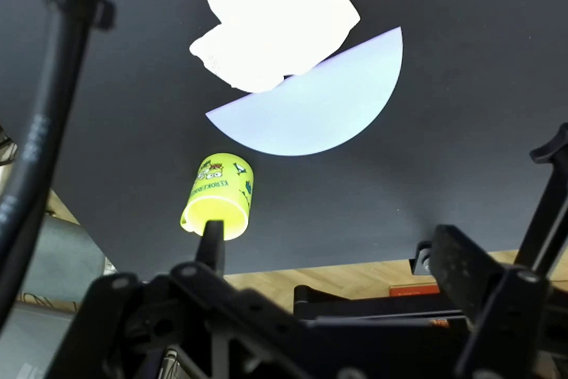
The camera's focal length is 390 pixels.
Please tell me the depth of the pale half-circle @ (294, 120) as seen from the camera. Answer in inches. Around 20.4 in.
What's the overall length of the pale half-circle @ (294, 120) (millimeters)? My estimate is 225 mm.
